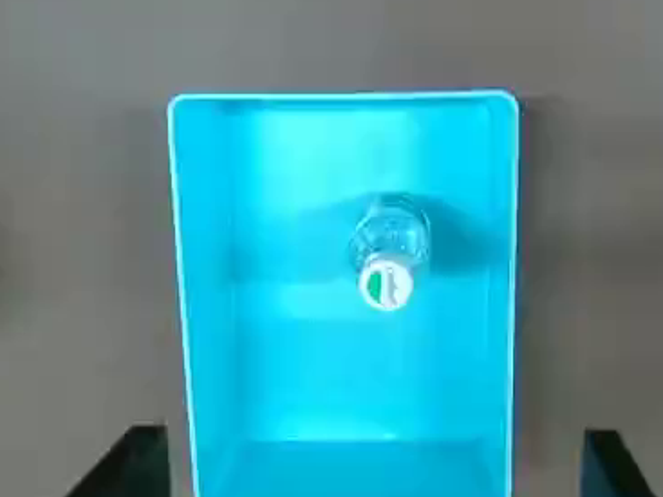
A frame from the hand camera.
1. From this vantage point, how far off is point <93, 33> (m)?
0.590 metres
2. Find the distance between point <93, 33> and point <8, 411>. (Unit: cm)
34.8 centimetres
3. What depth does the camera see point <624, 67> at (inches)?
21.4 inches
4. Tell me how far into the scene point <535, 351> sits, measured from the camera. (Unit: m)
0.606 metres
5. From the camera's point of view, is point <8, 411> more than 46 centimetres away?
yep
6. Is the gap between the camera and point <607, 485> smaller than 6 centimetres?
nope
